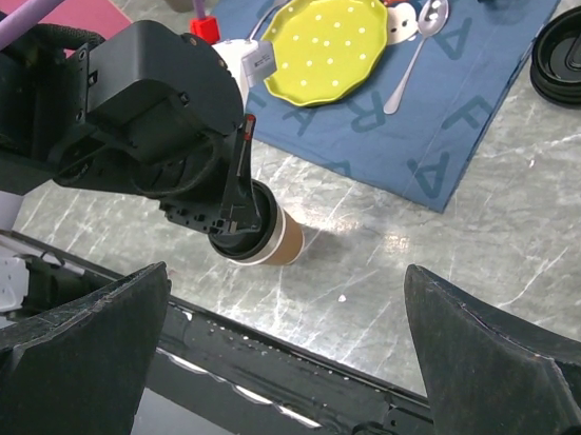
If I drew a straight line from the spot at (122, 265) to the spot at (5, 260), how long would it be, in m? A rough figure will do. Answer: 0.17 m
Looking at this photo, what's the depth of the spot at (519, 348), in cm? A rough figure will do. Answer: 7 cm
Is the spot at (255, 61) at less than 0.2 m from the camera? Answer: No
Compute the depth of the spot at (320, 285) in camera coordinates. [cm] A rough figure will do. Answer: 52 cm
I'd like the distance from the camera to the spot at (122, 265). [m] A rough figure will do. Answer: 0.66 m
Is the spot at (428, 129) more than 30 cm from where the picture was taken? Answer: Yes
